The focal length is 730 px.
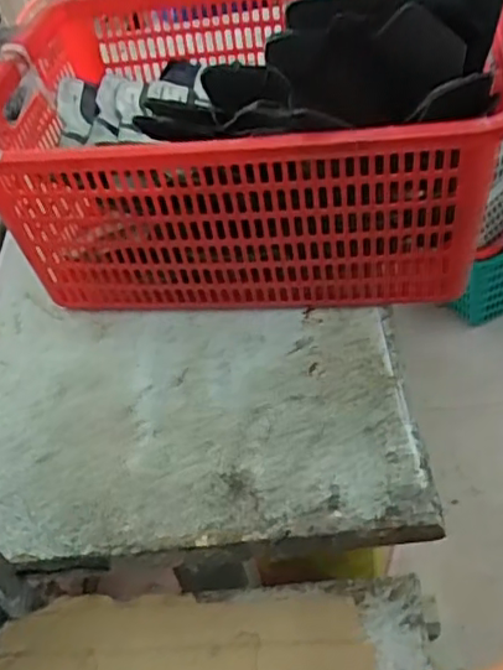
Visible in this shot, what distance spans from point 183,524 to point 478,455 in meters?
0.97

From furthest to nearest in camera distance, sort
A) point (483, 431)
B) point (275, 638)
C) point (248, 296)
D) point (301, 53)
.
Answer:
1. point (483, 431)
2. point (248, 296)
3. point (301, 53)
4. point (275, 638)

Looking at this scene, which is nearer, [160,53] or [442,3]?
[442,3]

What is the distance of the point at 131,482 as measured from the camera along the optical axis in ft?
2.34

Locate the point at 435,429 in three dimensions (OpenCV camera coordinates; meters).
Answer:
(0.375, 0.193, 1.486)

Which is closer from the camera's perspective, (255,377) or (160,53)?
(255,377)

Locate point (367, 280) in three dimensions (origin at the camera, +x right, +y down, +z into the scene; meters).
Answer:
(0.126, -0.059, 0.796)

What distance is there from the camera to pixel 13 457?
74.8cm

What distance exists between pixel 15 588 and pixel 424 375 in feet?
3.52

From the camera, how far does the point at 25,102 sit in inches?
35.68

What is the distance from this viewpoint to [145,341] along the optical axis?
849mm

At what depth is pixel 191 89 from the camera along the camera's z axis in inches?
36.16

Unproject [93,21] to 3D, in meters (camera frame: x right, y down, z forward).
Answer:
(-0.208, -0.412, 0.974)

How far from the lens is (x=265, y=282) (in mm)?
805

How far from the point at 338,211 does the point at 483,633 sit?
0.90m

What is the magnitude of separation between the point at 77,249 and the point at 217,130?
204 mm

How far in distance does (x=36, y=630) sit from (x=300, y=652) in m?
0.25

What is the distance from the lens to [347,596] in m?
0.67

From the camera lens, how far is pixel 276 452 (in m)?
0.71

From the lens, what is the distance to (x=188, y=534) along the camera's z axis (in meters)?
0.67

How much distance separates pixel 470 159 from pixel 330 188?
5.05 inches

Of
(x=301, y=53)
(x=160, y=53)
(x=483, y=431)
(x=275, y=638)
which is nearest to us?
(x=275, y=638)

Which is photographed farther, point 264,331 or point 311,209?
point 264,331
